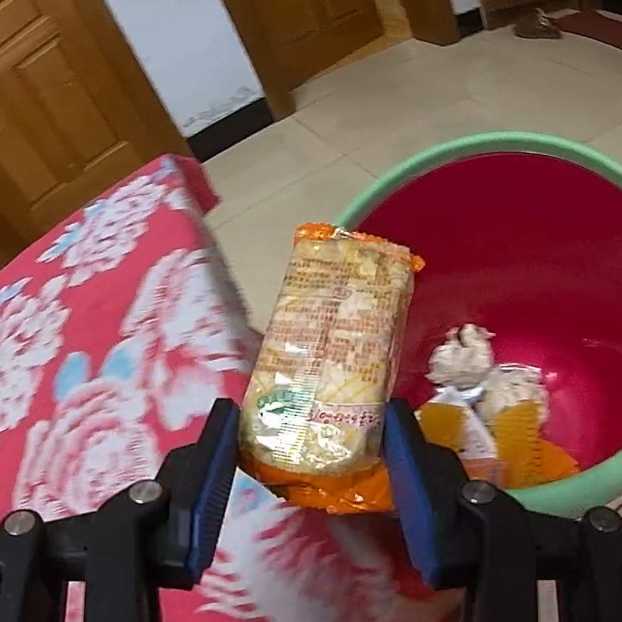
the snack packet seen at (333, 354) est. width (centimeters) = 4.0
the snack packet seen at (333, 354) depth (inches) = 4.9
